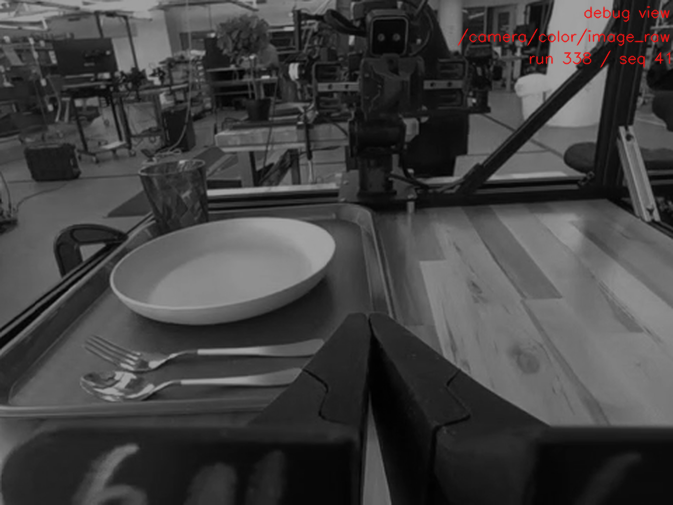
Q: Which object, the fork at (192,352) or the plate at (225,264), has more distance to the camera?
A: plate
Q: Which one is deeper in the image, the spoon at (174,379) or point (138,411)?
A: spoon at (174,379)
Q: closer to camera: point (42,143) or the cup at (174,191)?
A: cup at (174,191)
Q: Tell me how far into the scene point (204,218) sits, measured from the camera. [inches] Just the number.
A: 25.4
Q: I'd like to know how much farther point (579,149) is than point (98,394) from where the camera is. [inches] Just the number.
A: 69.9
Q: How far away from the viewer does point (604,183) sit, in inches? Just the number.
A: 27.7
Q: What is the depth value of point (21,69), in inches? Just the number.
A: 172.5
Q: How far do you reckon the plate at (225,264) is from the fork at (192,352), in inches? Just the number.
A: 7.5
